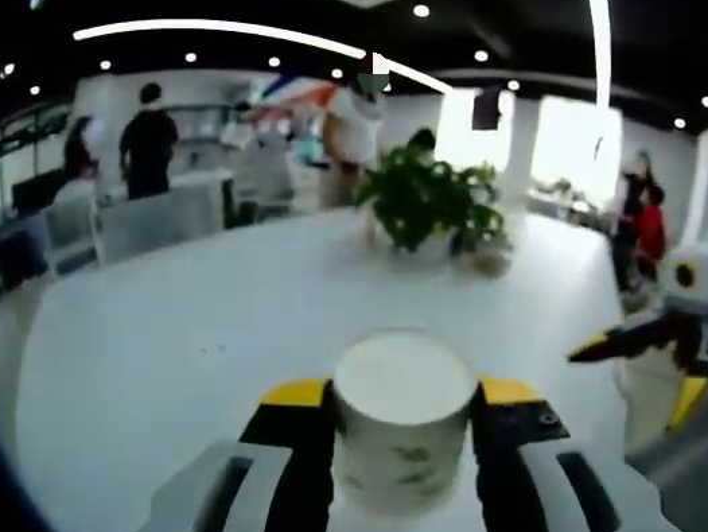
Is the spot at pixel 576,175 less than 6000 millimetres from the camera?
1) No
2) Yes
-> 2
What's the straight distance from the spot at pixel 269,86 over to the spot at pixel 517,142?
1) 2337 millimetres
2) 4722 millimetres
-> 2
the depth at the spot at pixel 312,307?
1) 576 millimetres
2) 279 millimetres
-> 1
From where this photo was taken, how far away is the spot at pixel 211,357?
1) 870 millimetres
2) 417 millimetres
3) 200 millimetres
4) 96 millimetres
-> 2
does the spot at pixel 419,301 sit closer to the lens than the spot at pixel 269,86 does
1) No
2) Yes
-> 2
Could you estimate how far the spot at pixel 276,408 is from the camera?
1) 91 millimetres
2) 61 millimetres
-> 1
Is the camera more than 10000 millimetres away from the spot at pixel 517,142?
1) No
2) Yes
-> 1
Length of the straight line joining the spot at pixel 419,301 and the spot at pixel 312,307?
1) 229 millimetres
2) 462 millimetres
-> 1
